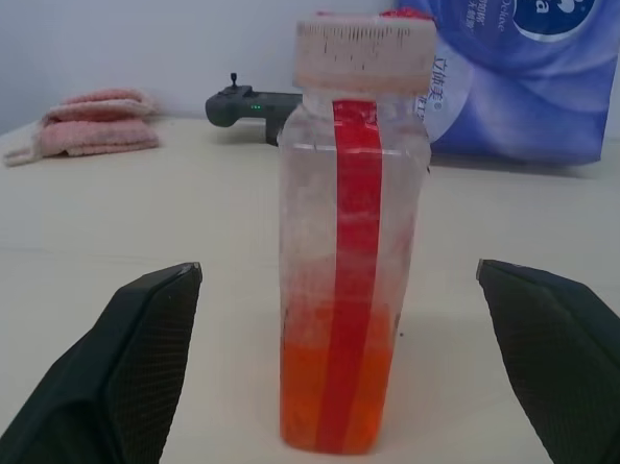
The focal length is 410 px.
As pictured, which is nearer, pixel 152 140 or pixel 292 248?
pixel 292 248

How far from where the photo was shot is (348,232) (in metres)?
0.124

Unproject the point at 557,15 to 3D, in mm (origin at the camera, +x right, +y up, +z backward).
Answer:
(251, 220, -417)

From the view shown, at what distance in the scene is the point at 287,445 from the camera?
0.167 metres

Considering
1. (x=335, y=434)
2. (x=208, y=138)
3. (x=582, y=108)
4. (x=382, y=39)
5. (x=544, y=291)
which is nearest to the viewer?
(x=544, y=291)

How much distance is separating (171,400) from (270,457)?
0.333ft

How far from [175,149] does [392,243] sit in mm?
425

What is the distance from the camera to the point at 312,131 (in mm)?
120

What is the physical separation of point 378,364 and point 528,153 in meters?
0.392

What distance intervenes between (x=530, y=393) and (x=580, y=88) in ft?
1.483

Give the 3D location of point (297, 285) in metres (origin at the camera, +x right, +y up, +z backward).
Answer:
(-0.004, -0.017, -0.134)

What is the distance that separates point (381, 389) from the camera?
0.150 m

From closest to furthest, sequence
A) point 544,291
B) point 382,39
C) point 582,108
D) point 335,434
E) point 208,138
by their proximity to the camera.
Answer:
point 544,291 → point 382,39 → point 335,434 → point 582,108 → point 208,138

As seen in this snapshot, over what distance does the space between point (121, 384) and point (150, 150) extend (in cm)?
46.8

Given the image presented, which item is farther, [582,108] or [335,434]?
[582,108]

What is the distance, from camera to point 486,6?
0.422 m

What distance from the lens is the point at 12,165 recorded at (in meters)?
0.421

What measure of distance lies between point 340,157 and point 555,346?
0.070 m

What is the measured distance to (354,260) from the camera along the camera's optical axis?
126 millimetres

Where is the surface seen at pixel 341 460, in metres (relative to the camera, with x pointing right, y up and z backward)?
(0.013, -0.091, -0.162)

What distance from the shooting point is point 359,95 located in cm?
12.2

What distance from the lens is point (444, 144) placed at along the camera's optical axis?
0.453 metres

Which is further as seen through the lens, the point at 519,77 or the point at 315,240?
the point at 519,77
